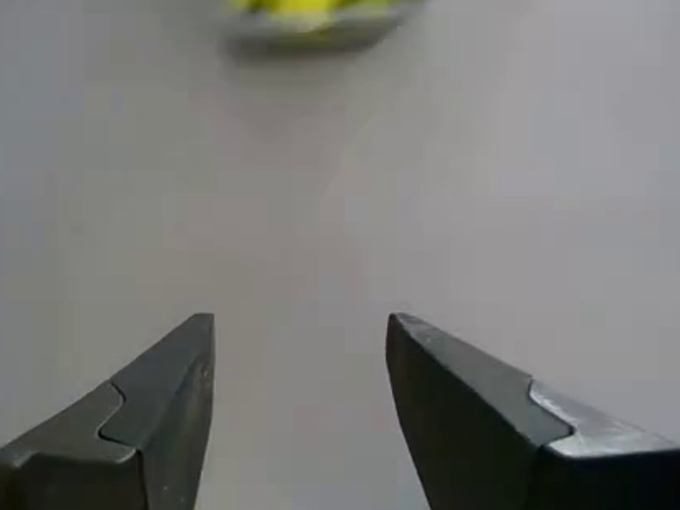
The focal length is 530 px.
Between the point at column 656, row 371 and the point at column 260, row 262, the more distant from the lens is the point at column 656, row 371.
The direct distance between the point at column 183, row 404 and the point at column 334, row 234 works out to 32 cm.
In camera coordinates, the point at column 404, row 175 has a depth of 40 cm.
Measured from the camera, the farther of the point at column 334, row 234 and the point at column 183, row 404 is the point at column 334, row 234.
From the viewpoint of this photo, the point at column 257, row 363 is 37 cm away.
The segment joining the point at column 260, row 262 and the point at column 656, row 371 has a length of 32 cm.
